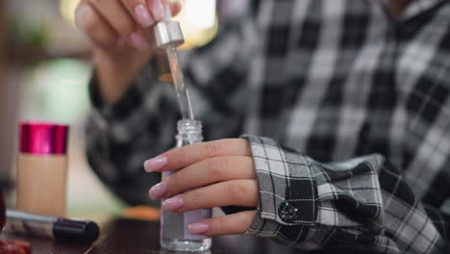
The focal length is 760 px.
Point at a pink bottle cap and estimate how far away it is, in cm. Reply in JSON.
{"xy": [43, 138], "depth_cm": 55.6}
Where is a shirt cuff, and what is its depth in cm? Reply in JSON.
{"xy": [282, 188], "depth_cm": 45.0}
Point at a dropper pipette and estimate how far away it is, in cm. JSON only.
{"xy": [170, 44], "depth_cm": 49.6}
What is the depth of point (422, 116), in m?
0.655
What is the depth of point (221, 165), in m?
0.449
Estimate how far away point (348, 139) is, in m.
0.744
